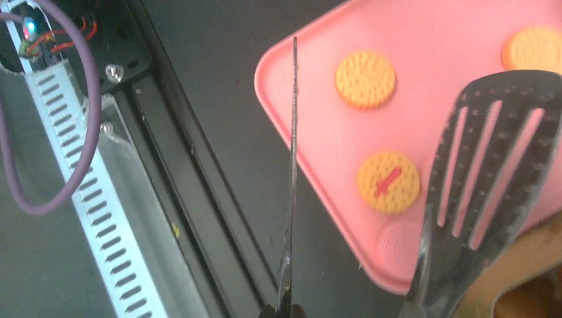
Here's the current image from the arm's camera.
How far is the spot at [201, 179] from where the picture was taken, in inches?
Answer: About 9.5 in
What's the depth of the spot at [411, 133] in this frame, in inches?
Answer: About 9.0 in
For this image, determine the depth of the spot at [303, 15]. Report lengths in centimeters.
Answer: About 25.2 cm
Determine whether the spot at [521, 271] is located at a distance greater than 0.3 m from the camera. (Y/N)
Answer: N
